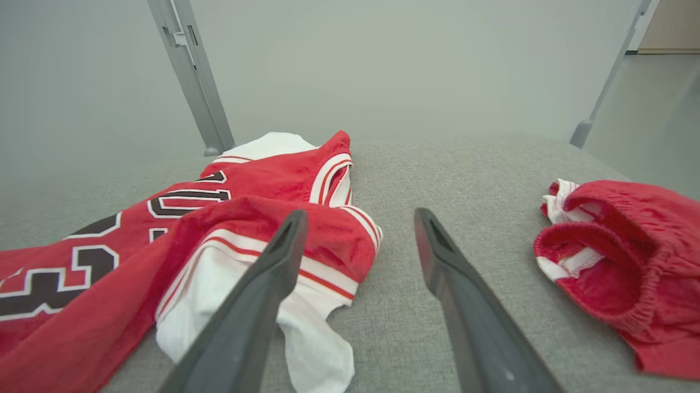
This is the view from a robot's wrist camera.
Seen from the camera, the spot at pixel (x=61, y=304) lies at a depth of 16 cm.
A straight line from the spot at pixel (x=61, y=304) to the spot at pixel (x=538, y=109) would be 91 cm long.
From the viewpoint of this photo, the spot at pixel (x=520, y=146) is 36 cm away.
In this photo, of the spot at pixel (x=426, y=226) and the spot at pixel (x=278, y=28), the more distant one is the spot at pixel (x=278, y=28).
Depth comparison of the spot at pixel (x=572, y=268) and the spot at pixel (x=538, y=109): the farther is the spot at pixel (x=538, y=109).
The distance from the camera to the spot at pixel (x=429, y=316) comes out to 17 cm.
